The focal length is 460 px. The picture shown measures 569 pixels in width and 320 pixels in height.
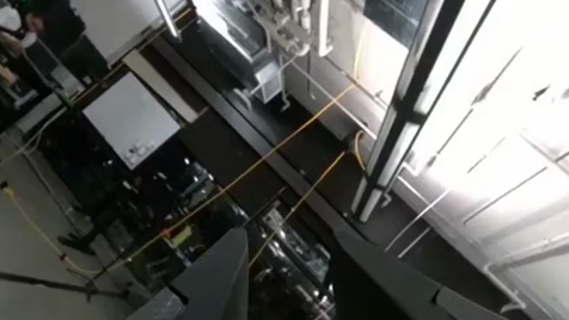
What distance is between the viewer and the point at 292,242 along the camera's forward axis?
15.964 ft

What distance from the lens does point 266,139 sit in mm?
5266

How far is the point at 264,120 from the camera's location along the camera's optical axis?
5345 mm

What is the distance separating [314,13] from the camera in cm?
385.9

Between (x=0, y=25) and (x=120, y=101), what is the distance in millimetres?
1976

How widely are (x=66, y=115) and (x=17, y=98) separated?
0.92 m

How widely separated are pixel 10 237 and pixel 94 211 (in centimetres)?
177.6

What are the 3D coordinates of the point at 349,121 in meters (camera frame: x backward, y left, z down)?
(-5.148, -0.703, -0.426)

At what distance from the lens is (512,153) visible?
3.32 m

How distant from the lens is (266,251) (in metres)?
4.80

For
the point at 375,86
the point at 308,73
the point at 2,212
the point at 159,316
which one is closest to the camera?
the point at 159,316

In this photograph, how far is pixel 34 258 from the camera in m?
3.34

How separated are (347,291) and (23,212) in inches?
173.45

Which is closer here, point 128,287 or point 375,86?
point 375,86

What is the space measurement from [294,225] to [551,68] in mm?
3038

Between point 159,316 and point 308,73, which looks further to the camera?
point 308,73

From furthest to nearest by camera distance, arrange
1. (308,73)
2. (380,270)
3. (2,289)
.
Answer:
(308,73)
(2,289)
(380,270)

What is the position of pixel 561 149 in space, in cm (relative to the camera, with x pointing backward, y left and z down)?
(-296.2, -171.3, -6.3)

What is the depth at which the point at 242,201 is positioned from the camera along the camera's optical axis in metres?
4.99

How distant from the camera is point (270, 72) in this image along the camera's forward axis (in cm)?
502.2

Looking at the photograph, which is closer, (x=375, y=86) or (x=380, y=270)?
(x=380, y=270)

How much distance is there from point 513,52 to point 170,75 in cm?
385.6

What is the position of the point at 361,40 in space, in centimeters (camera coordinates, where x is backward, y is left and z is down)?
(-377.3, -61.5, -97.1)
